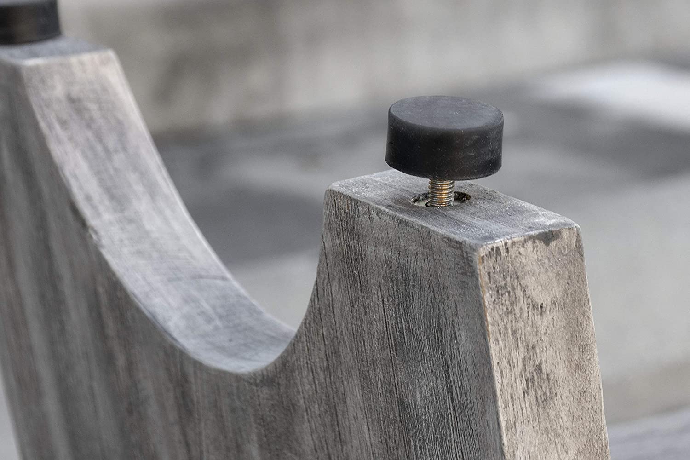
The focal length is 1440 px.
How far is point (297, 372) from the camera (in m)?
0.427
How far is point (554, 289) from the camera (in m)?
0.365
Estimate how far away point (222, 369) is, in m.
0.459
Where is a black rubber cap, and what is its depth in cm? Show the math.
Pixel: (445, 137)
Opposite edges: (388, 133), (502, 141)
Size in the image = sqrt((502 - 388)^2 + (141 - 133)^2) = 114 px
Actual size ≈ 3.0 cm
Depth = focal length * actual size / size in the image = 1440 * 3.0 / 114 = 37.9 cm
